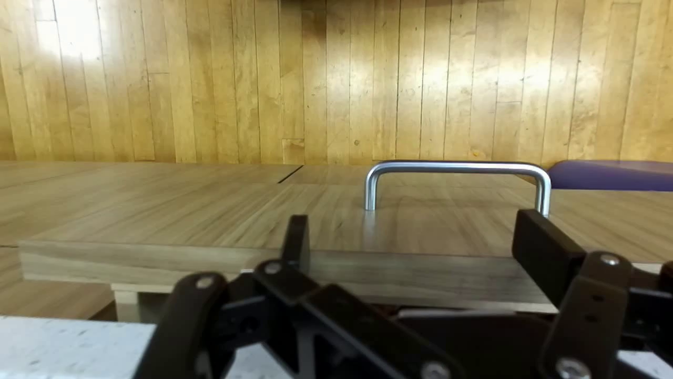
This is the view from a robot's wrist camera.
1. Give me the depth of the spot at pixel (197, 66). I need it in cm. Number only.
96.6
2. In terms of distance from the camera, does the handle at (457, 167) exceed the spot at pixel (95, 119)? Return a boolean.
False
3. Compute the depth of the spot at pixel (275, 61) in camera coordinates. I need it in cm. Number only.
94.5
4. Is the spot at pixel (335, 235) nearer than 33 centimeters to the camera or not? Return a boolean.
True
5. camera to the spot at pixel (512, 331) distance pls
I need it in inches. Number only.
3.5
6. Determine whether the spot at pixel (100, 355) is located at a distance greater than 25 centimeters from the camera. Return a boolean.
False
